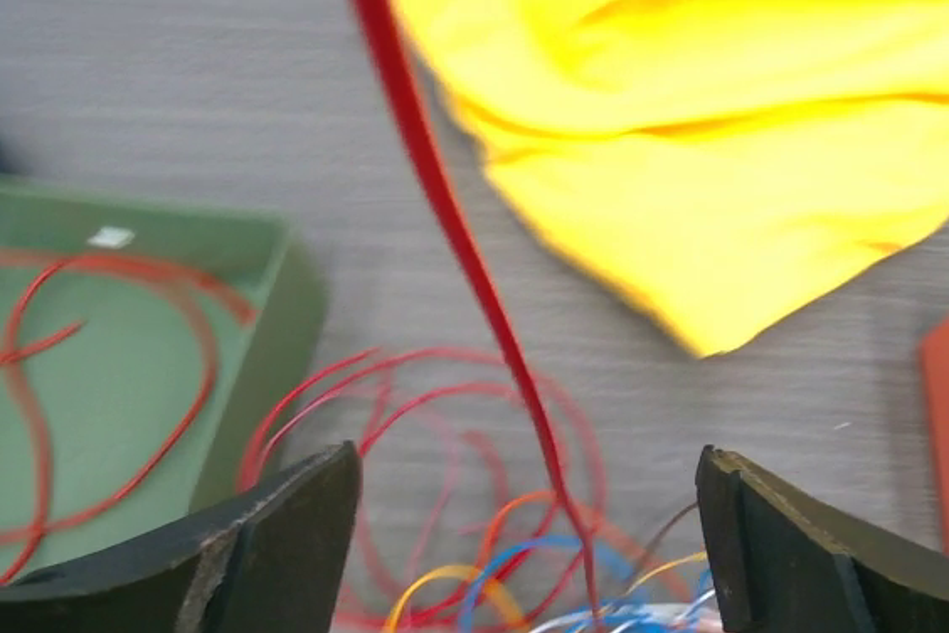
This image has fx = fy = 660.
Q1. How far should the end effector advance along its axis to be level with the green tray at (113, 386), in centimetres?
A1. 11.4 centimetres

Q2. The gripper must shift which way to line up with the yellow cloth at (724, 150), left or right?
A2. right

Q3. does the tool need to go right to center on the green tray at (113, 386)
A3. nope

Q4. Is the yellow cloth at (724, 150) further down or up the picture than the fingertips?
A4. up

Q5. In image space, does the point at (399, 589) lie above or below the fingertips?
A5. below

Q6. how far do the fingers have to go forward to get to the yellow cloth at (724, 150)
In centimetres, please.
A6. 18.6 centimetres

